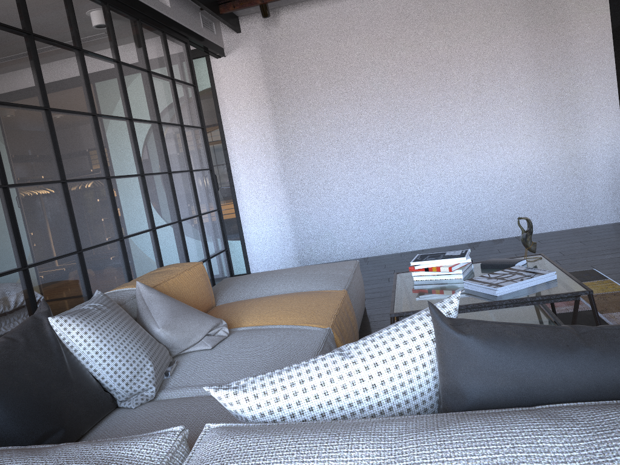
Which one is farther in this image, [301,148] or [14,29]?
[301,148]

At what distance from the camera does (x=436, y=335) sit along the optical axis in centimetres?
86

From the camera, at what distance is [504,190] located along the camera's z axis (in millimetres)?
5450

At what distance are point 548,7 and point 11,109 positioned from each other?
4784 mm

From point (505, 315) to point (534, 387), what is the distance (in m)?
1.83

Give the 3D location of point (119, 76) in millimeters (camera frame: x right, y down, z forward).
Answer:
(-1252, -1048, 3530)

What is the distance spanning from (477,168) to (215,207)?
266 cm

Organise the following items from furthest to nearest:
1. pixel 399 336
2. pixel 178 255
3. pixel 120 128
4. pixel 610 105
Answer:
pixel 610 105
pixel 178 255
pixel 120 128
pixel 399 336

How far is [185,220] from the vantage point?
13.8 feet

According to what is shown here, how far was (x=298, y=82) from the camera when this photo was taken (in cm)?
565

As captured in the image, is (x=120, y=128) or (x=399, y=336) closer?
(x=399, y=336)

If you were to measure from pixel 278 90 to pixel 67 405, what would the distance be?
4.69 m

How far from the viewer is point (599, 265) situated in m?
3.86

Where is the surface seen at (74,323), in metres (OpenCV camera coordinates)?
(-0.72, 0.27, 1.64)

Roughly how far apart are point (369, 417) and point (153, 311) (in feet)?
4.55

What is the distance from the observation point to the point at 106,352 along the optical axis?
5.48 ft

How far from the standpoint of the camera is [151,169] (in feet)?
12.4

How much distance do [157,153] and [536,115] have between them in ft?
12.0

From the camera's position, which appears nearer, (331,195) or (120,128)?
(120,128)

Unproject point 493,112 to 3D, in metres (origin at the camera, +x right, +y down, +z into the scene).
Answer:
(1.83, -1.23, 5.36)

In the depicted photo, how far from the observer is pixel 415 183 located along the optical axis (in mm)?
5596

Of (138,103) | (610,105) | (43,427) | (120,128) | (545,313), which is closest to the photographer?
(43,427)

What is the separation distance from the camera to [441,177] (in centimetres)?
554
